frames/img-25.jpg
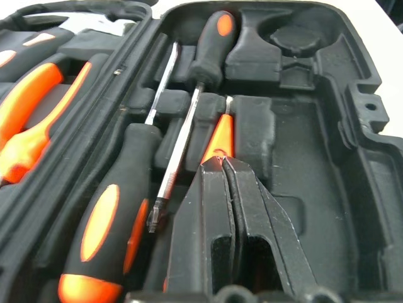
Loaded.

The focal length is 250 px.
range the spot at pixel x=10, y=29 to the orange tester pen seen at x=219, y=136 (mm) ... 223
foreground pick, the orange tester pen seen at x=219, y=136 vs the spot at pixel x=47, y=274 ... spot at pixel x=47, y=274
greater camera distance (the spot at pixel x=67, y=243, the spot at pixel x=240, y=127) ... spot at pixel x=240, y=127
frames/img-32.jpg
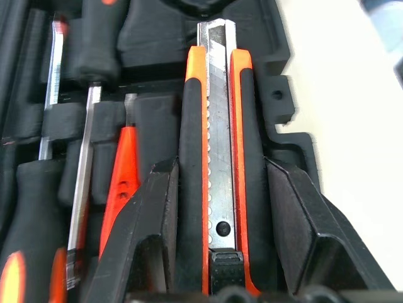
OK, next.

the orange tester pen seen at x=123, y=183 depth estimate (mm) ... 105
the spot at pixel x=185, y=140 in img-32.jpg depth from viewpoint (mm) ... 92
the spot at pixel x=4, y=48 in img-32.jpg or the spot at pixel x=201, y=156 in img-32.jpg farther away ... spot at pixel x=4, y=48 in img-32.jpg
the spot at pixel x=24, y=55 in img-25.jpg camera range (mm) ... 171
